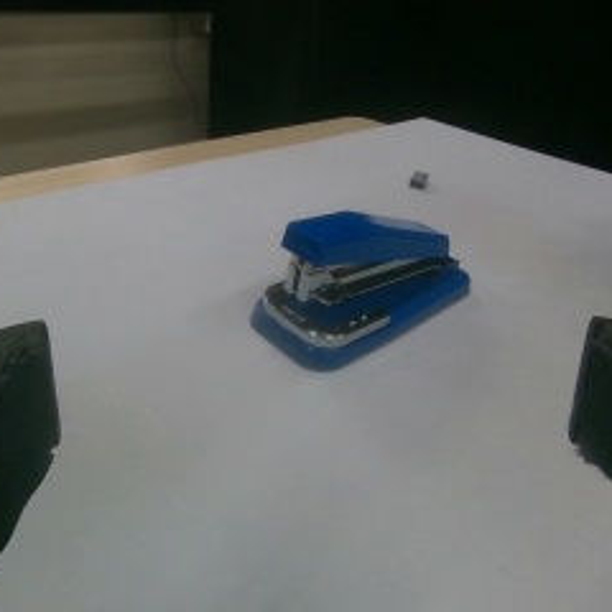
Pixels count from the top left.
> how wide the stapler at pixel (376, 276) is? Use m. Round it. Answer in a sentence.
I'd estimate 0.07 m.
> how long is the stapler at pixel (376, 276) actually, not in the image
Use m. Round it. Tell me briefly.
Roughly 0.11 m.
